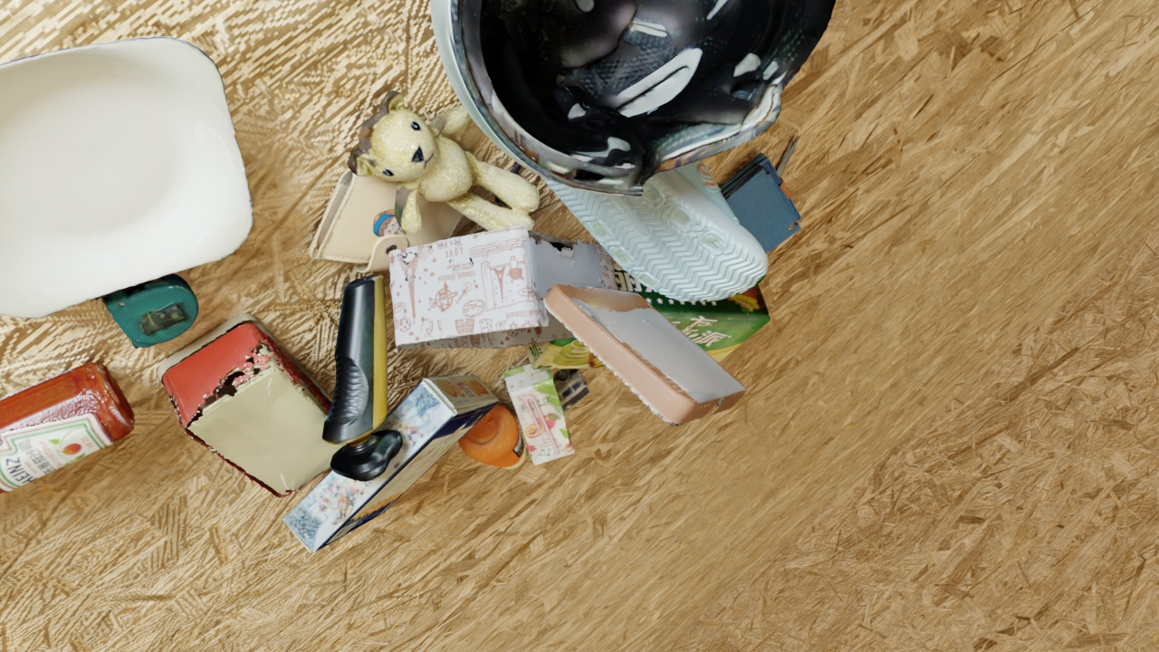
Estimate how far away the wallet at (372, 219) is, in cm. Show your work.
Endpoints: (334, 188), (452, 235)
Physical size ~ 10.0 cm
Size in the image = sqrt((452 - 334)**2 + (235 - 188)**2) = 127 px
Focal length ~ 830 px
Distance from the camera = focal length * physical size / size in the image = 830 * 10.0 / 127 = 65.4 cm
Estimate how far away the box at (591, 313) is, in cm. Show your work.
Endpoints: (390, 284), (742, 385)
Physical size ~ 29.2 cm
Size in the image = sqrt((742 - 390)**2 + (385 - 284)**2) = 366 px
Distance from the camera = focal length * physical size / size in the image = 830 * 29.2 / 366 = 66.2 cm
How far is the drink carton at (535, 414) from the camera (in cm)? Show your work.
Endpoints: (523, 365), (555, 459)
Physical size ~ 11.2 cm
Size in the image = sqrt((555 - 523)**2 + (459 - 365)**2) = 99 px
Distance from the camera = focal length * physical size / size in the image = 830 * 11.2 / 99 = 93.9 cm
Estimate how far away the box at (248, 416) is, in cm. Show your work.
Endpoints: (191, 344), (312, 480)
Physical size ~ 14.9 cm
Size in the image = sqrt((312 - 191)**2 + (480 - 344)**2) = 182 px
Distance from the camera = focal length * physical size / size in the image = 830 * 14.9 / 182 = 68.0 cm
